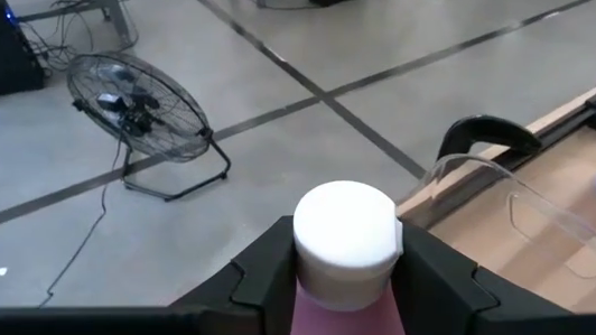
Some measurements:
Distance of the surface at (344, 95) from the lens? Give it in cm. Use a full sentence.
Seen from the camera, the surface at (344, 95) lies at a depth of 212 centimetres.
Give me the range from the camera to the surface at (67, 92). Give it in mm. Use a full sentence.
From the viewpoint of this photo, the surface at (67, 92) is 2122 millimetres away.
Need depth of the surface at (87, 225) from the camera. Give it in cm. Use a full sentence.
From the lens, the surface at (87, 225) is about 140 centimetres away.
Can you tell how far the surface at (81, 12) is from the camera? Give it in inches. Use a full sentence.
Seen from the camera, the surface at (81, 12) lies at a depth of 104 inches.
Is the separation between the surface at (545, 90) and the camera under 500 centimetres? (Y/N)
Y
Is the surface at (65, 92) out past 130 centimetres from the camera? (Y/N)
Y
